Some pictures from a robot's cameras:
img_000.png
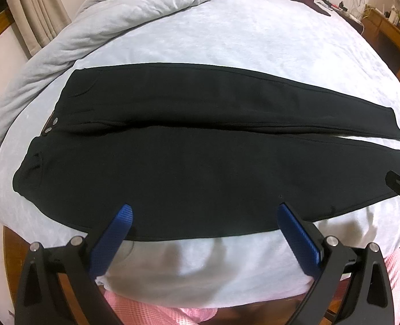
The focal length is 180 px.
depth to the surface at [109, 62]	39.5 cm
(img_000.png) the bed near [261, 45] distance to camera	43.0 cm
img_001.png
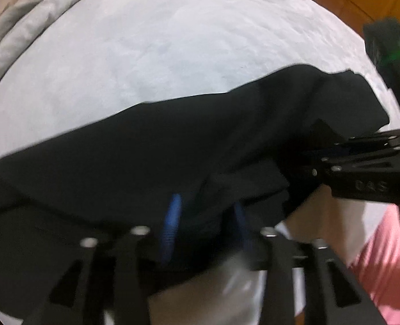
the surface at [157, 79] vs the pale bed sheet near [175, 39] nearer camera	the surface at [157, 79]
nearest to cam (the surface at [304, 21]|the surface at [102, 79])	the surface at [102, 79]
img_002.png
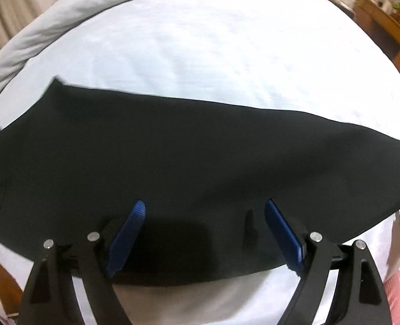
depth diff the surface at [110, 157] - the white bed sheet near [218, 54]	-9.6 cm
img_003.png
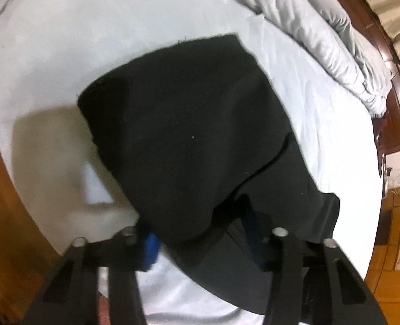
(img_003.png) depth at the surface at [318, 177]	25.2 cm
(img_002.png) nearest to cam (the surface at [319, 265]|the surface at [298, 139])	the surface at [319, 265]
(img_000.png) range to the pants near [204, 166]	25.8 cm
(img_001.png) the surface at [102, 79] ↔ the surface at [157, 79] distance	9.3 cm
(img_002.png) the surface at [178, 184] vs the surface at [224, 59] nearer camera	the surface at [178, 184]
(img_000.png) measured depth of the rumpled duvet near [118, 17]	37.7 cm
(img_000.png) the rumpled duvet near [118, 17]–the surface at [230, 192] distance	60.7 cm
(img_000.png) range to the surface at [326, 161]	26.0 cm
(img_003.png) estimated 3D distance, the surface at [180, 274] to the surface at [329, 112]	46.4 cm
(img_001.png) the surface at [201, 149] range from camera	15.3 cm
